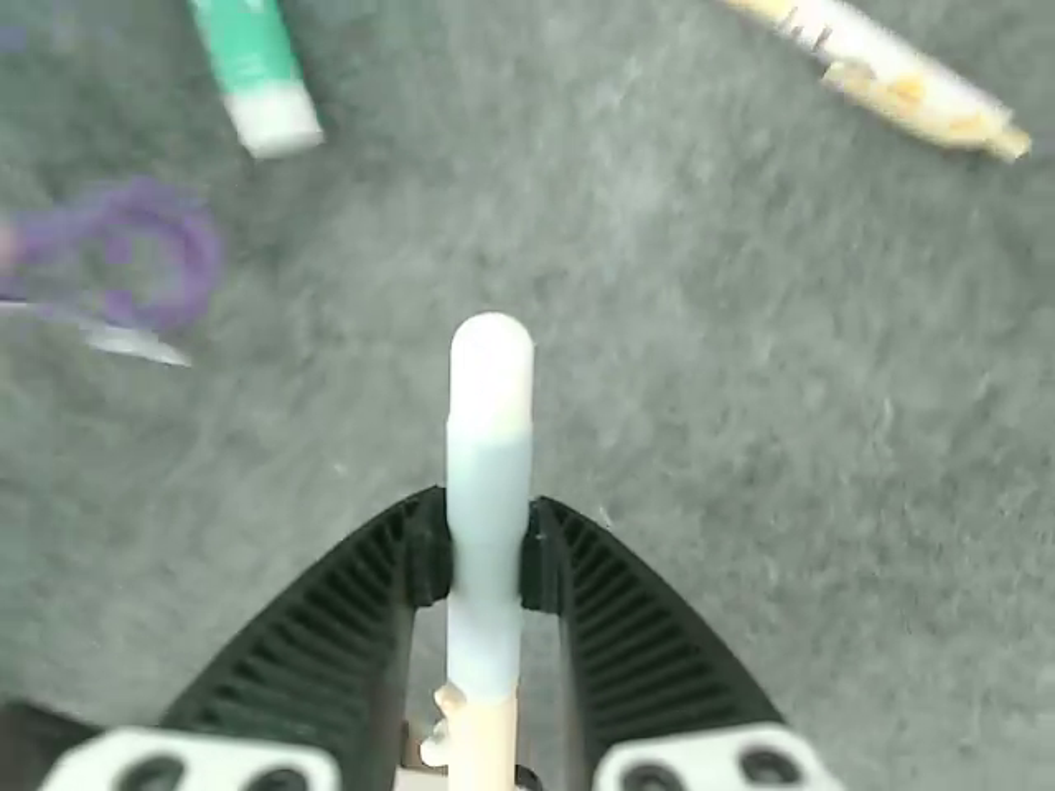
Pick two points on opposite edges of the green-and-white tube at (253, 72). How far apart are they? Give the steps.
Physical size: about 2.0 cm
Endpoints: (218, 85), (296, 57)
Apparent size = sqrt((296 - 218)^2 + (85 - 57)^2) = 83 px
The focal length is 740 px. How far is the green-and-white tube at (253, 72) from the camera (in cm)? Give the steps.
Distance = focal length * physical size / apparent size = 740 * 2.0 / 83 = 17.8 cm
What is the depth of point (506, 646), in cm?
13.6
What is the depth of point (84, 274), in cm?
21.8
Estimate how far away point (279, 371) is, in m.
0.228
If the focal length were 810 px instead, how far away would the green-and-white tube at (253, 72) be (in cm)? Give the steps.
Distance = focal length * physical size / apparent size = 810 * 2.0 / 83 = 19.5 cm
